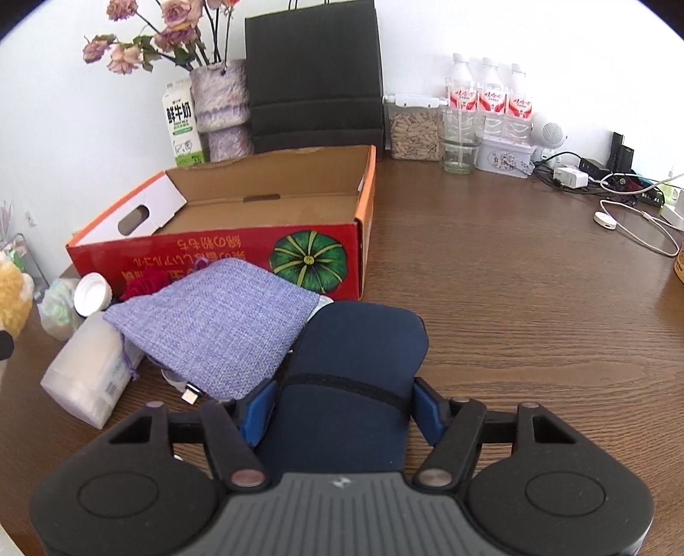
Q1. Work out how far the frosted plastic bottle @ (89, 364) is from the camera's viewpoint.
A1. approx. 16.6 cm

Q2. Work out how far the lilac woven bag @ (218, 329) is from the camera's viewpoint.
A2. approx. 18.1 cm

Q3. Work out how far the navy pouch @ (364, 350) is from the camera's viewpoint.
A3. approx. 14.9 cm

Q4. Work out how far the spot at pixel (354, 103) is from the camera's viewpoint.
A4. approx. 52.3 cm

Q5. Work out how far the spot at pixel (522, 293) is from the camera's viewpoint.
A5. approx. 25.5 cm

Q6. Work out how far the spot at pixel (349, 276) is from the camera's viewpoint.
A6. approx. 23.4 cm

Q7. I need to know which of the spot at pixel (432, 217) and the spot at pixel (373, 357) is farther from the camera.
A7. the spot at pixel (432, 217)

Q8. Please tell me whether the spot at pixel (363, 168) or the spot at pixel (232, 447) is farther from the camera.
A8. the spot at pixel (363, 168)

